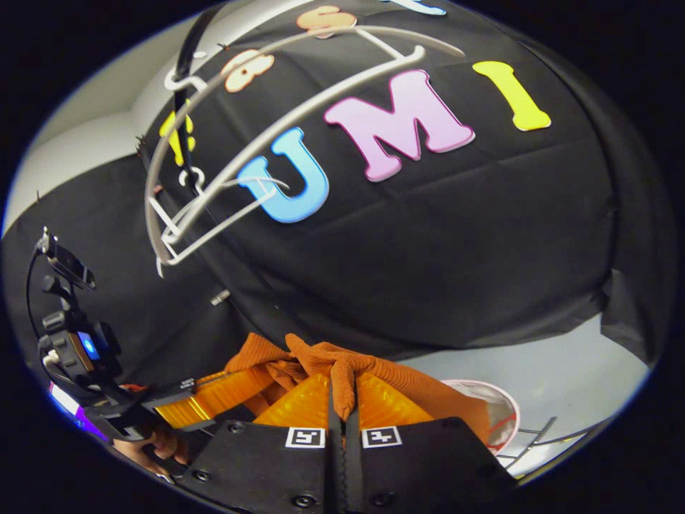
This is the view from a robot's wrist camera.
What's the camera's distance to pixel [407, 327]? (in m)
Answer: 0.793 m
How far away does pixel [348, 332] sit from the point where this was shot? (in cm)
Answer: 91.5 cm
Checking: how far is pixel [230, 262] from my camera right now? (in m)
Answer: 0.931 m
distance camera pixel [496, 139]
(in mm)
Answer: 414 mm
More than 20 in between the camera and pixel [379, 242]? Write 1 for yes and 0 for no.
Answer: 1
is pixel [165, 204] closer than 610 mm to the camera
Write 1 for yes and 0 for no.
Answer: 0
